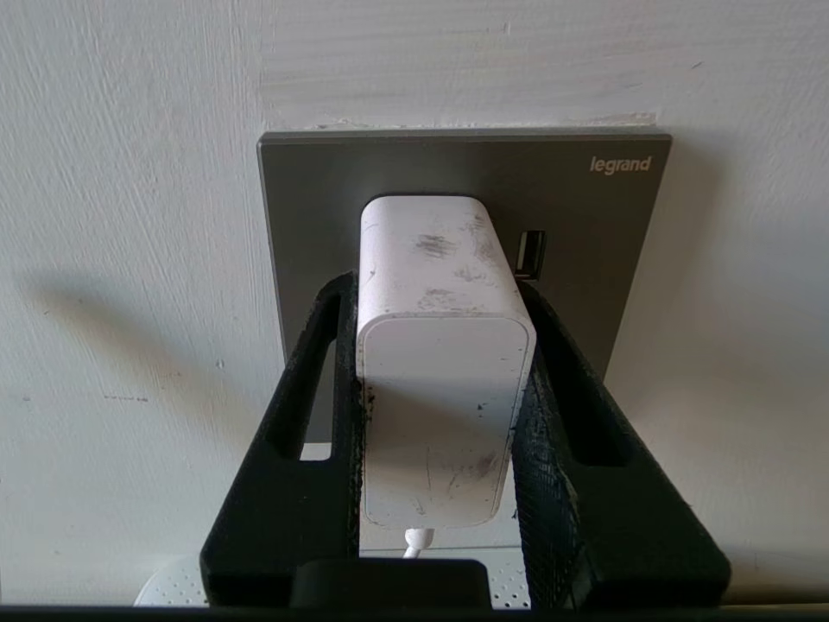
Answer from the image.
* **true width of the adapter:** 2.9 centimeters.
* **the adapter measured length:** 7.1 centimeters.
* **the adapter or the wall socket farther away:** The wall socket.
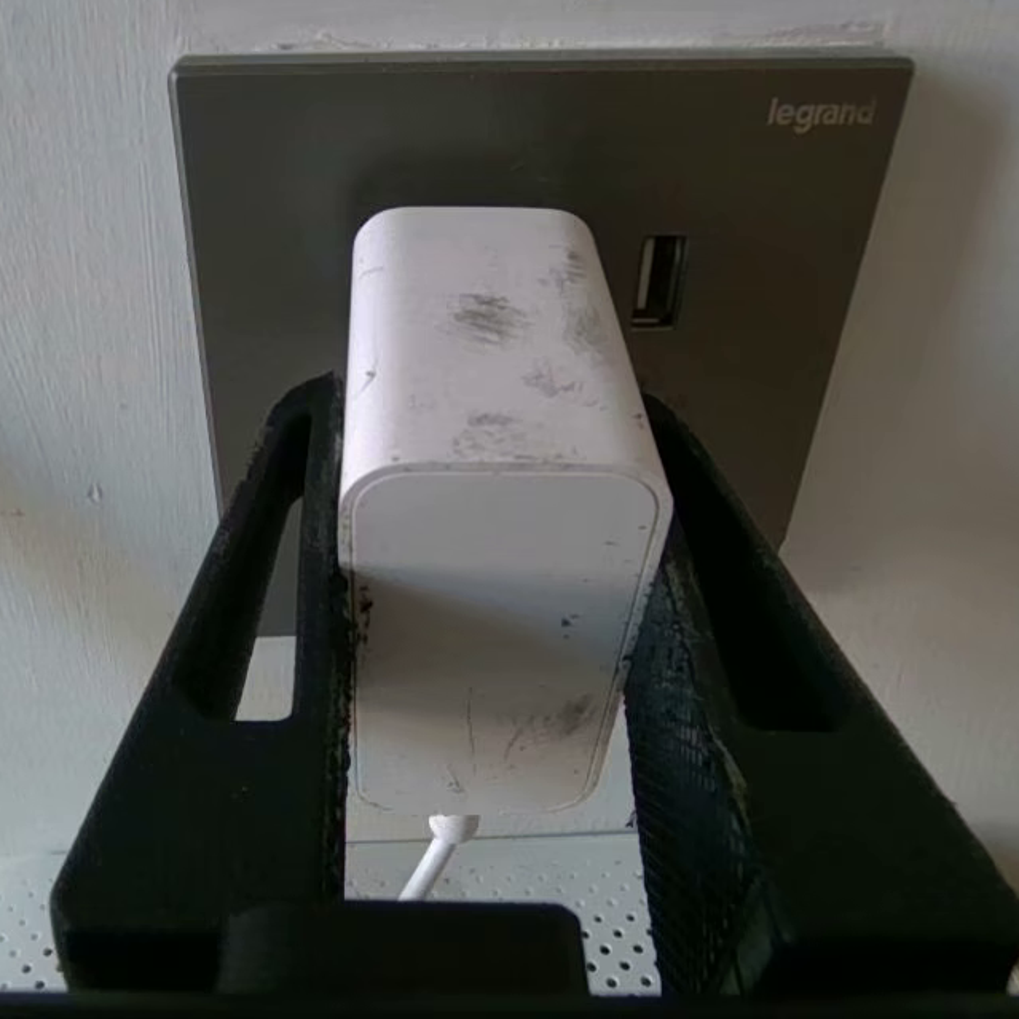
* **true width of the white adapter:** 3.0 centimeters.
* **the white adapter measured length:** 7.0 centimeters.
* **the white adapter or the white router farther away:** The white router.
